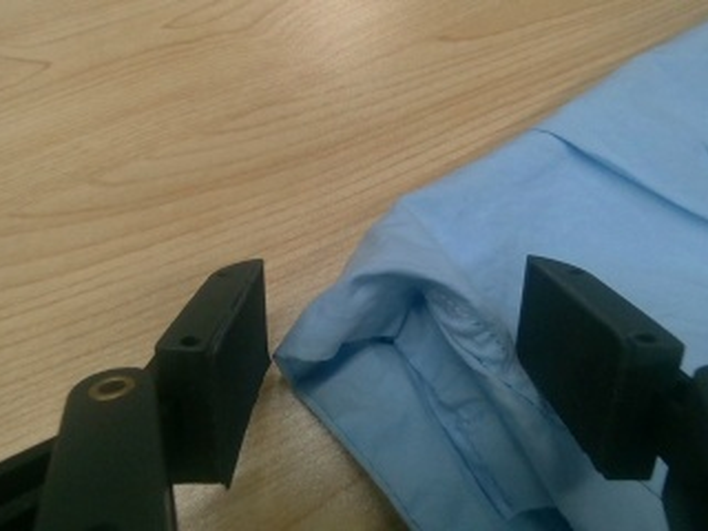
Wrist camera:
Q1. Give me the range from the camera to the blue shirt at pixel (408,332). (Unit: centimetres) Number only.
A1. 10

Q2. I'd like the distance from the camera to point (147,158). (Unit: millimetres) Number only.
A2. 134

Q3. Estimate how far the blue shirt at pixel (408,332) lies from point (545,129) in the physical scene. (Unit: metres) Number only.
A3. 0.07

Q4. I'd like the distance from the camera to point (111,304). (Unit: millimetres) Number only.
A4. 115

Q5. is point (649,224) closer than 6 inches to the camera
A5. Yes

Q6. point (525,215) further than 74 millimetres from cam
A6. Yes

